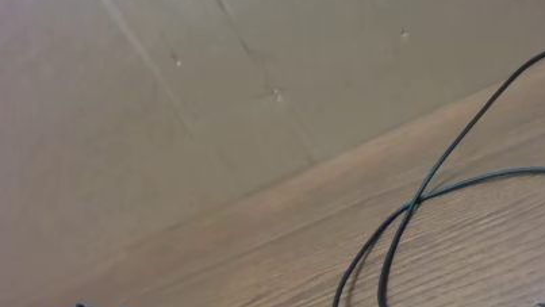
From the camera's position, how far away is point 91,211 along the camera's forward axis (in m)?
0.801

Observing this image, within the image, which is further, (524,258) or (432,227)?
(432,227)

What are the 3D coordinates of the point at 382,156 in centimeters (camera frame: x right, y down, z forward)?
(14.4, 0.4, 56.3)

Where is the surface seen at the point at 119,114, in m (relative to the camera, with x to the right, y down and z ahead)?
(-0.228, -0.059, 0.706)

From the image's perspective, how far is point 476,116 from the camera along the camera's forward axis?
0.471m

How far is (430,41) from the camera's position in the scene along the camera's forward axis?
1.829 feet

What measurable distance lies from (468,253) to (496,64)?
32.4 cm

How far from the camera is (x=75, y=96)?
0.707m

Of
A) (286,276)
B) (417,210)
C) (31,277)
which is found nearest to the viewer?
(417,210)

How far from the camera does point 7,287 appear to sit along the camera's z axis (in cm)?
92.6

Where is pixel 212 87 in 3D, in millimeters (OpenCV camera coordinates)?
(-83, -95, 653)

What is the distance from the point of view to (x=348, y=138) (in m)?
0.640

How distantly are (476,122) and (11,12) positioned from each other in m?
0.646

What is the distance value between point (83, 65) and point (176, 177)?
0.212 metres

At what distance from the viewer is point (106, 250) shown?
83.5 cm

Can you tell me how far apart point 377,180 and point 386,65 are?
16.8cm

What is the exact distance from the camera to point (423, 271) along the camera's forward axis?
0.349 meters

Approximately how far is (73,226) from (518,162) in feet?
2.416

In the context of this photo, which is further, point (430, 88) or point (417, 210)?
point (430, 88)

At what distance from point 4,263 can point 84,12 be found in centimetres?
53.6

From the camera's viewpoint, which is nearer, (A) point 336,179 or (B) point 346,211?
(B) point 346,211

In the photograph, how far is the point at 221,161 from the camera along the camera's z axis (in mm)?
704

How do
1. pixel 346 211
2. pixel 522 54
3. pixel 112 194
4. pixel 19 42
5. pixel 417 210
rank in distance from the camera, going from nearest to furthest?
pixel 417 210 → pixel 346 211 → pixel 522 54 → pixel 19 42 → pixel 112 194
